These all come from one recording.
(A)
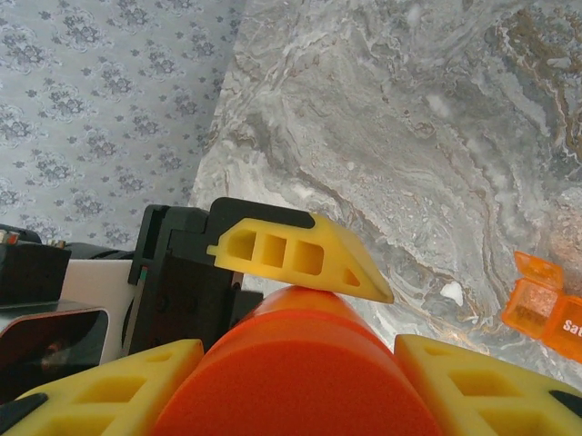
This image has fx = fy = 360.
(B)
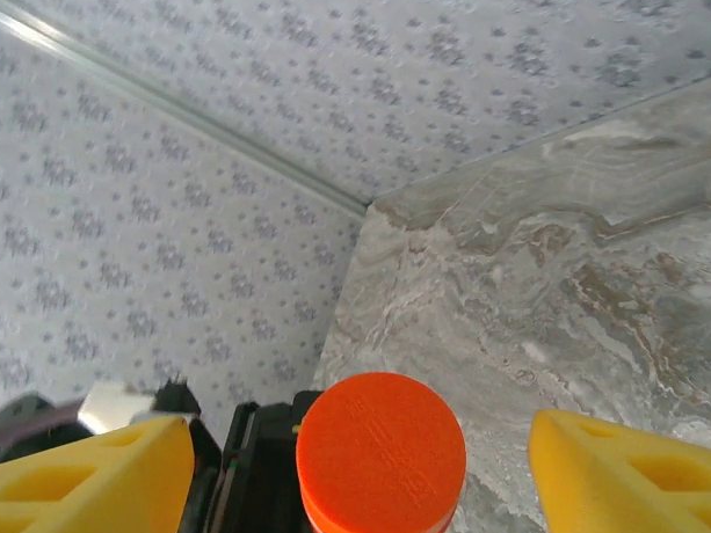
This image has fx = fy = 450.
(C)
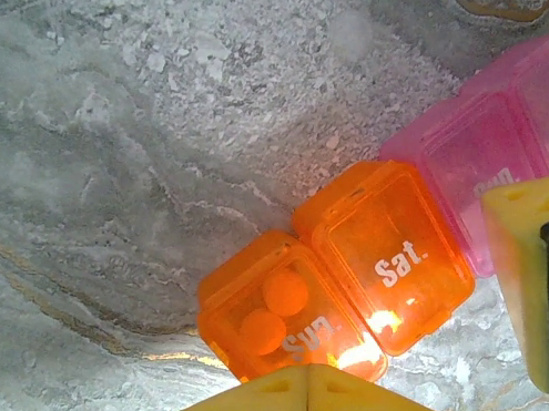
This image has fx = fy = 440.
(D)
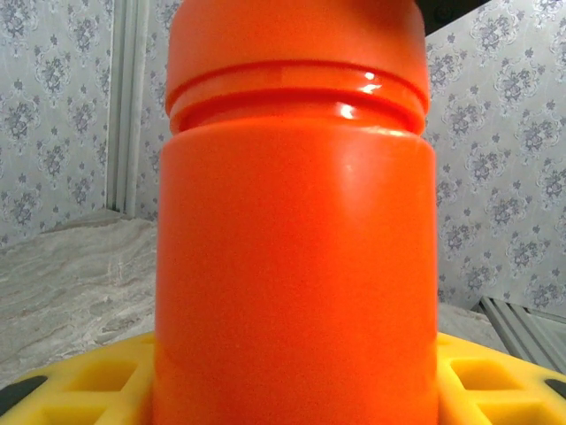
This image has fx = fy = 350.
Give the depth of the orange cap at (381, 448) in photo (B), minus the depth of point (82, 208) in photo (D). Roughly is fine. -56 centimeters
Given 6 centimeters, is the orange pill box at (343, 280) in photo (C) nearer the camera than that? No
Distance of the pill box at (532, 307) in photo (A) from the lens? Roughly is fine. 25 centimeters
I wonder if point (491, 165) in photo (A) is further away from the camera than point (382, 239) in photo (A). No
